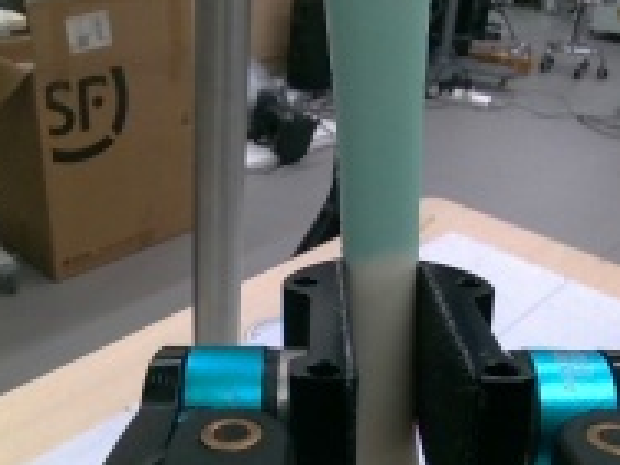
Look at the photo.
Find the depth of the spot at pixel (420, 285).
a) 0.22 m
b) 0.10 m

b

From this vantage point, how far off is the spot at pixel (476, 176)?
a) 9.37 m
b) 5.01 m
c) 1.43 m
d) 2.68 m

d

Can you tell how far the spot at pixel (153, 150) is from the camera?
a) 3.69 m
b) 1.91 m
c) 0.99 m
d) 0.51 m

b

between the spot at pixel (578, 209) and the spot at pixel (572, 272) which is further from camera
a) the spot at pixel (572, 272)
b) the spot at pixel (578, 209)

b

